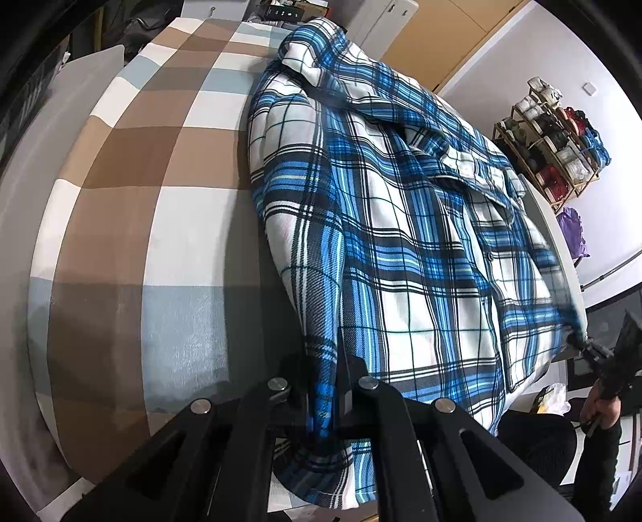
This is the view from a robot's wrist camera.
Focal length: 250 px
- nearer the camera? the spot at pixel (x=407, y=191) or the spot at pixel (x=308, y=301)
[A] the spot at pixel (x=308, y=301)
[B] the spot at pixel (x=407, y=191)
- [A] the spot at pixel (x=308, y=301)
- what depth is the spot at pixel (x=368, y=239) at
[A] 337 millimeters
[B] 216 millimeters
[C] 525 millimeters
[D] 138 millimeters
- [D] 138 millimeters
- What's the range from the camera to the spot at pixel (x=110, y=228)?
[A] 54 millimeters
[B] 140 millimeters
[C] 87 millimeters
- [C] 87 millimeters
